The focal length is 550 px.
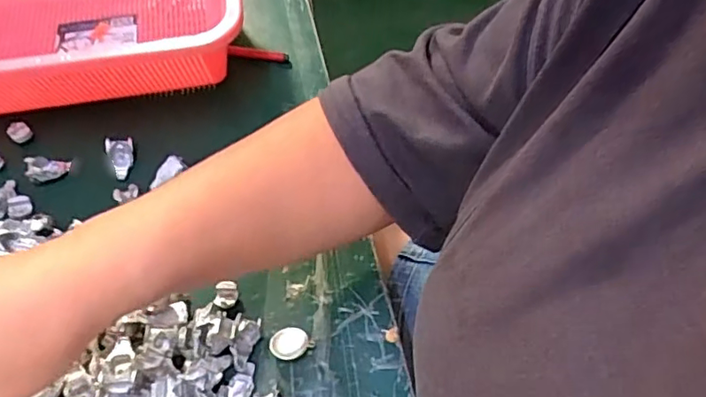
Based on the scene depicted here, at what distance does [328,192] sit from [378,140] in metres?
0.040

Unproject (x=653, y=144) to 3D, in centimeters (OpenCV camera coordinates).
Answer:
(10.5, -1.9, 18.5)

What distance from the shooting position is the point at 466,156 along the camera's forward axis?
0.274 meters

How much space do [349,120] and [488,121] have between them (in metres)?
0.078

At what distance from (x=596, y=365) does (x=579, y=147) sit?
0.264ft

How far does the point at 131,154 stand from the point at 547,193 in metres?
0.339

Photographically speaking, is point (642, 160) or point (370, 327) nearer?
point (642, 160)

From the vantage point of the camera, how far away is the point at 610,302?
0.609 feet

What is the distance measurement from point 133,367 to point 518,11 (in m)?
0.273

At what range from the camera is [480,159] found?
270 millimetres

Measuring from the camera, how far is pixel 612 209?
18.8cm

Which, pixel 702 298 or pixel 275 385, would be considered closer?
pixel 702 298

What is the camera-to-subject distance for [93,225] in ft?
0.876

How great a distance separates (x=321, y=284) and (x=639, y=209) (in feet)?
0.791

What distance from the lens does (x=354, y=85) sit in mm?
317

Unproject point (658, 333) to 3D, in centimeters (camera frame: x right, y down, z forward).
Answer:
(9.9, 4.4, 17.2)

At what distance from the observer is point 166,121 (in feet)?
1.517

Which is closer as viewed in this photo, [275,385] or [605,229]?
[605,229]

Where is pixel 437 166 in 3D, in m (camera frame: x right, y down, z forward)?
(0.045, -0.017, 0.290)

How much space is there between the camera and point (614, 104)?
7.77 inches

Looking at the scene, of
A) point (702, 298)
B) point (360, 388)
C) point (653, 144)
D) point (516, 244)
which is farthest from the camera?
point (360, 388)

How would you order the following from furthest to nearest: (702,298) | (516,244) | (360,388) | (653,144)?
(360,388)
(516,244)
(653,144)
(702,298)

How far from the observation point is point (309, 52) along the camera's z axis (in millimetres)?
502
